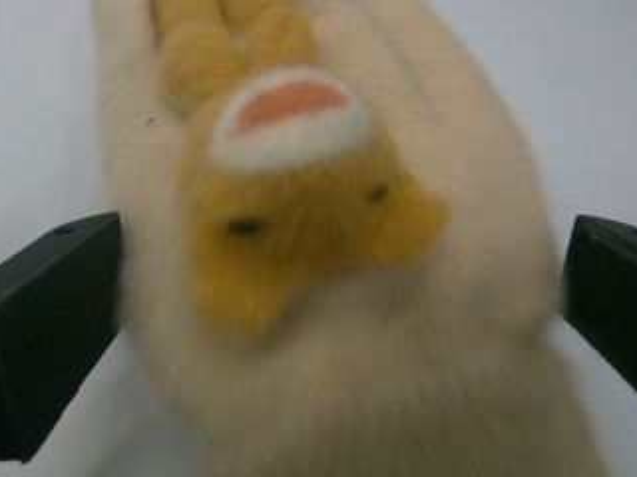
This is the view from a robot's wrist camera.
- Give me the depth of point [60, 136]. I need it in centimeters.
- 12.8 centimeters
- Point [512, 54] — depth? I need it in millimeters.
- 144 millimeters
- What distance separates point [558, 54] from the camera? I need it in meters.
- 0.145 meters
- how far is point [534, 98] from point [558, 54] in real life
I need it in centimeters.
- 2.1 centimeters
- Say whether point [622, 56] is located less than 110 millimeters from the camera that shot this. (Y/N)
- N
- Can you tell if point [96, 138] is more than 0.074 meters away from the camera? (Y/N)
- Y
